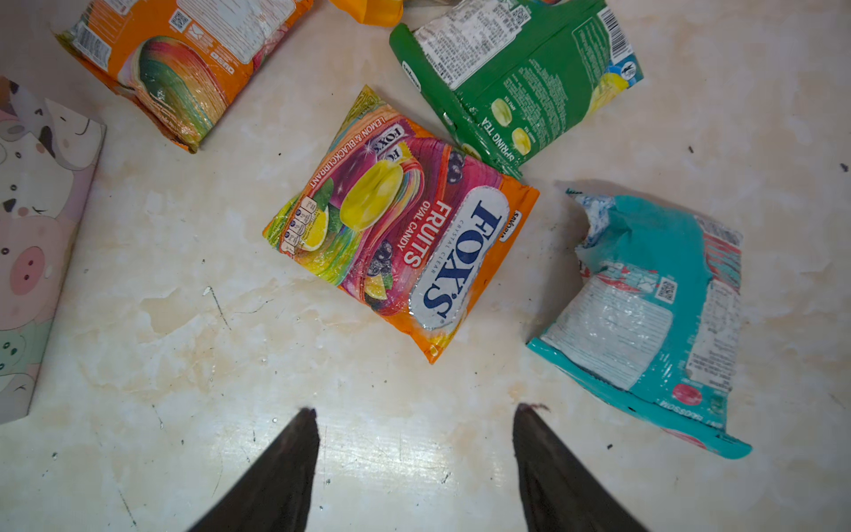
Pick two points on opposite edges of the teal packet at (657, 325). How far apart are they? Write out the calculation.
Physical span: about 12.8 cm
Edge pixels: (634, 416), (687, 213)
Span in pixels = sqrt((687 - 634)^2 + (416 - 213)^2) = 210 px
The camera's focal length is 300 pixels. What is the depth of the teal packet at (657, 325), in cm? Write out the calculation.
Distance from the camera = focal length * physical span / span in pixels = 300 * 12.8 / 210 = 18.3 cm
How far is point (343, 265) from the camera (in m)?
0.200
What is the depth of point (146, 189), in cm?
23.2
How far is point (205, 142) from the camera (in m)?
0.236
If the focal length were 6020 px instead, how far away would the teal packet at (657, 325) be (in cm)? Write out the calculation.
Distance from the camera = focal length * physical span / span in pixels = 6020 * 12.8 / 210 = 366.9 cm
